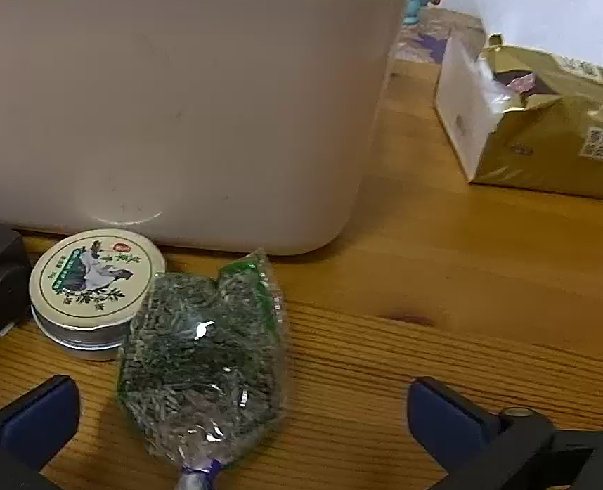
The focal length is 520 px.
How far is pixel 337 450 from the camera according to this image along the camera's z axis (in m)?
0.164

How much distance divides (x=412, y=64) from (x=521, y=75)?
0.161 metres

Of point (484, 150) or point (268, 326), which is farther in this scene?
point (484, 150)

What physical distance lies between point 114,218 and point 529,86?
21.6 cm

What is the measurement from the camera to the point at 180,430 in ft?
0.475

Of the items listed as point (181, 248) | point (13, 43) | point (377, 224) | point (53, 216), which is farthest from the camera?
point (377, 224)

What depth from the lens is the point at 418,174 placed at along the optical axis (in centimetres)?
28.7

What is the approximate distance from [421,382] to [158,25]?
12.2cm

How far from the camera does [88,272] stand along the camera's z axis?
18.0 centimetres

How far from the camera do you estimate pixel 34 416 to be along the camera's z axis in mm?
96

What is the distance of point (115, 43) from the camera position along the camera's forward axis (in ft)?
0.463

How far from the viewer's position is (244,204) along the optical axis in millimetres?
193

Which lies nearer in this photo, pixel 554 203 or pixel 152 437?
pixel 152 437

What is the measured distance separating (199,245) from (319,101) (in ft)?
0.270

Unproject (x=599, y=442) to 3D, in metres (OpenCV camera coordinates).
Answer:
(0.054, 0.034, 0.078)

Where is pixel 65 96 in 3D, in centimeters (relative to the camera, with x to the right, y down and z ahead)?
(-7.7, -5.0, 15.5)

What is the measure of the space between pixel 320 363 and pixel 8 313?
119 mm

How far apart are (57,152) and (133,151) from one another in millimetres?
30

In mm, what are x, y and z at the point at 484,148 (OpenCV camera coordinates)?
(100, -52, 269)

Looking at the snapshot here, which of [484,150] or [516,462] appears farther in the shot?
[484,150]

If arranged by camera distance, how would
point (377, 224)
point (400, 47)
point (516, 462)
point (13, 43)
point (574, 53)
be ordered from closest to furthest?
1. point (516, 462)
2. point (13, 43)
3. point (377, 224)
4. point (574, 53)
5. point (400, 47)

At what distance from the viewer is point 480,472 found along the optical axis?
0.237 ft

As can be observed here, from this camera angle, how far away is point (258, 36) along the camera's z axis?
0.142 meters
